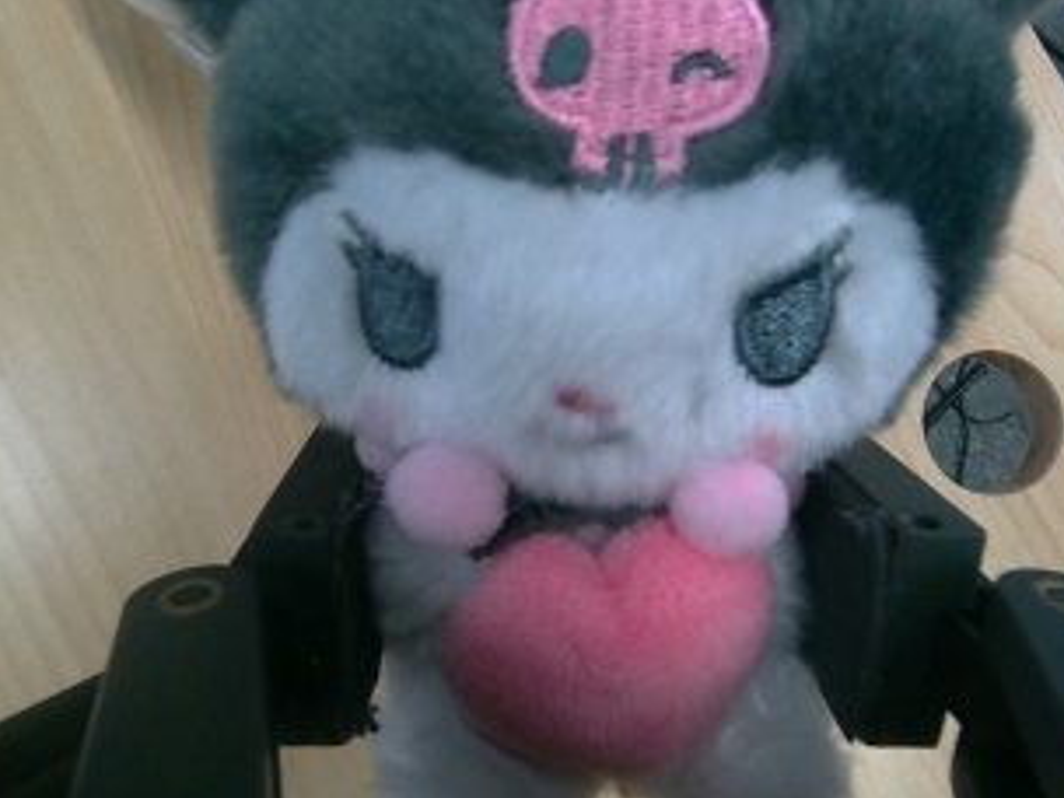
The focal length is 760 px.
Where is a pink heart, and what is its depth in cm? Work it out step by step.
Location: (600, 642)
Endpoints: (470, 592), (736, 690)
Apparent size = sqrt((736 - 470)**2 + (690 - 592)**2) = 283 px
Real size ~ 2.8 cm
Depth = focal length * real size / apparent size = 760 * 2.8 / 283 = 7.5 cm
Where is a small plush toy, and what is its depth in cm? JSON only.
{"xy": [617, 211], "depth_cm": 6.4}
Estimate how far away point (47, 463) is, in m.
0.246
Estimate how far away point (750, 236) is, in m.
0.065
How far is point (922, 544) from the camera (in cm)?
7.2
